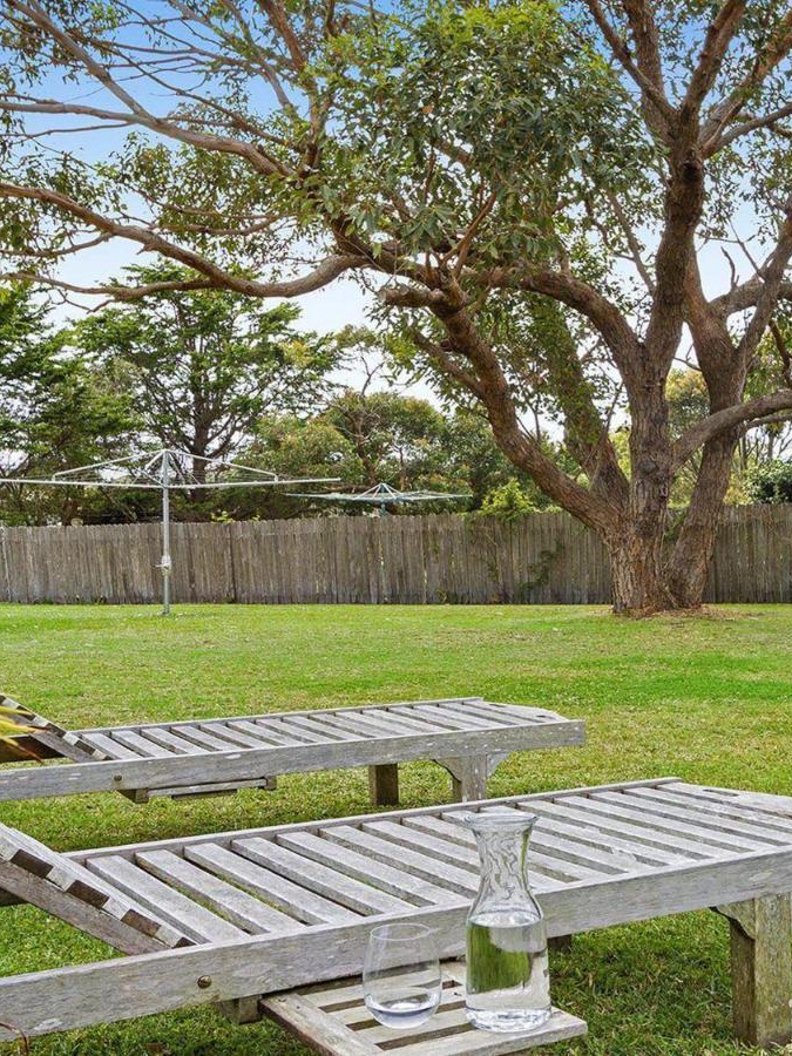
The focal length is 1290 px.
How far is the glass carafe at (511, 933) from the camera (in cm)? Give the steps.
Endpoints: (496, 806), (510, 1033)
Real size ~ 39.6 cm
Apparent size = sqrt((510 - 496)**2 + (1033 - 806)**2) = 227 px
Distance = focal length * real size / apparent size = 1290 * 39.6 / 227 = 225.0 cm
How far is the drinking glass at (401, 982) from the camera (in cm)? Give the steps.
Endpoints: (402, 921), (402, 1029)
Real size ~ 18.6 cm
Apparent size = 1029 - 921 = 108 px
Distance = focal length * real size / apparent size = 1290 * 18.6 / 108 = 222.2 cm
